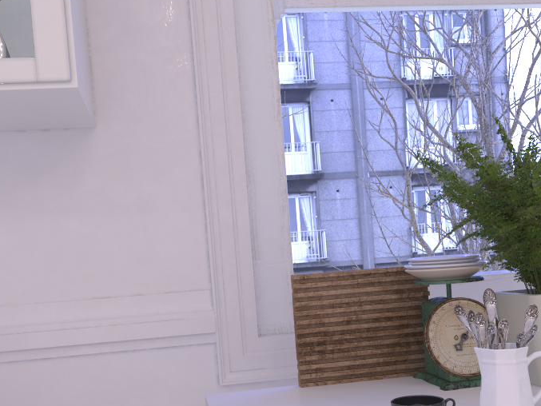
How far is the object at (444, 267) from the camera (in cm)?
143.3
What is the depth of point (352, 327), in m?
1.496
